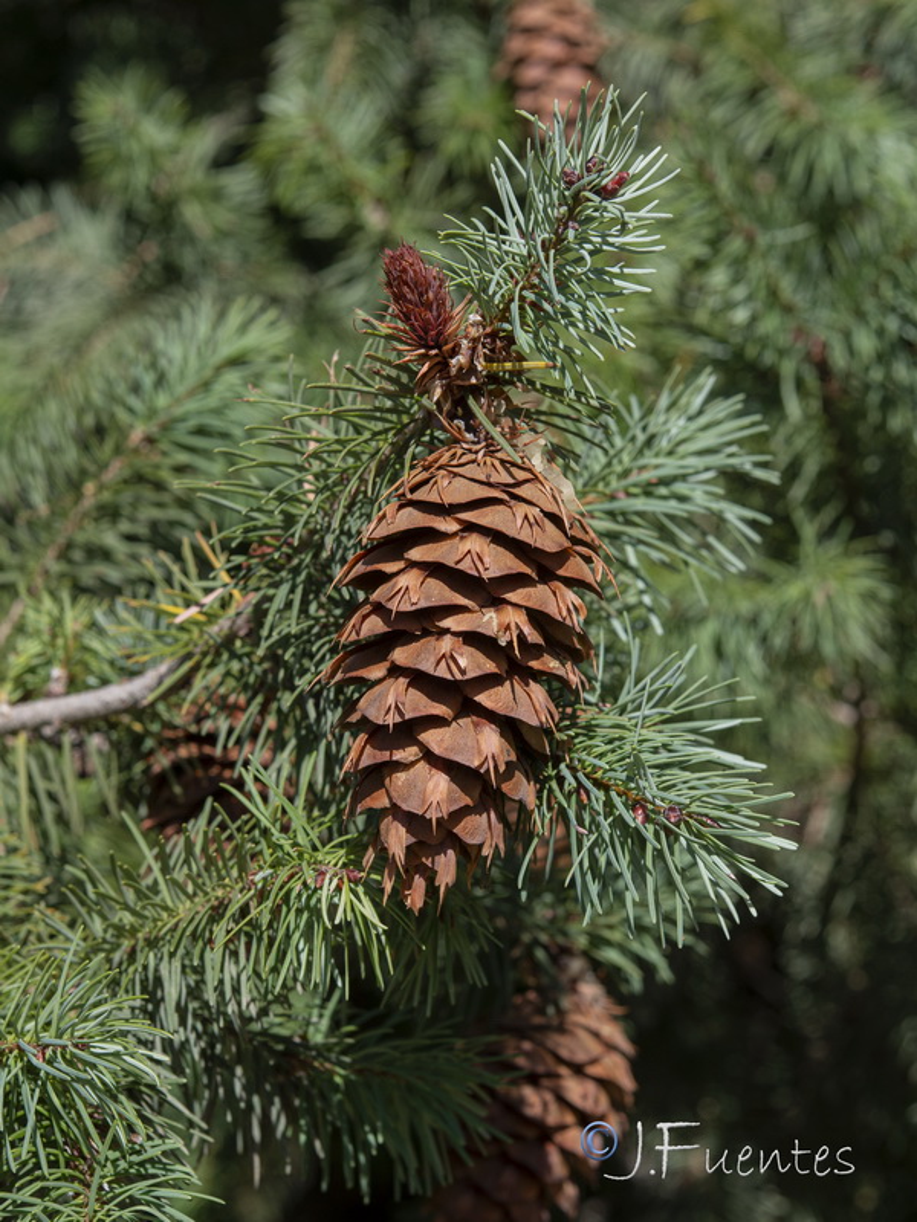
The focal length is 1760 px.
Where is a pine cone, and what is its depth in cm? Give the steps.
Position in the image: (462, 654)
Opposite edges: (416, 911), (499, 448)
Size in the image = √((499 − 416)² + (911 − 448)²) = 470 px
Actual size ≈ 7.3 cm
Depth = focal length × actual size / size in the image = 1760 × 7.3 / 470 = 27.3 cm
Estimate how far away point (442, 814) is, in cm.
26.7
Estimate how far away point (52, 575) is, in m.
0.372
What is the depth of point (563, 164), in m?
0.271
